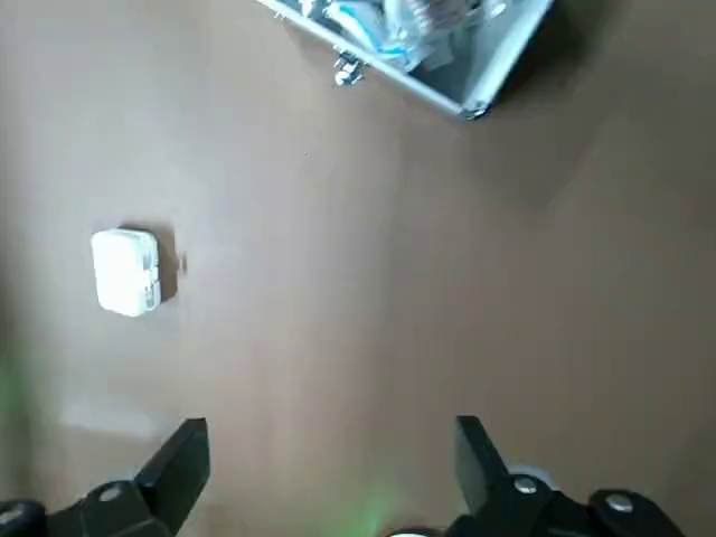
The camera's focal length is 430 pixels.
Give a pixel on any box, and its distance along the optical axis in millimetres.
<126, 272>, 554 millimetres
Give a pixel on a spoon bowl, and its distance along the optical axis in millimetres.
The camera can't see the spoon bowl from here.
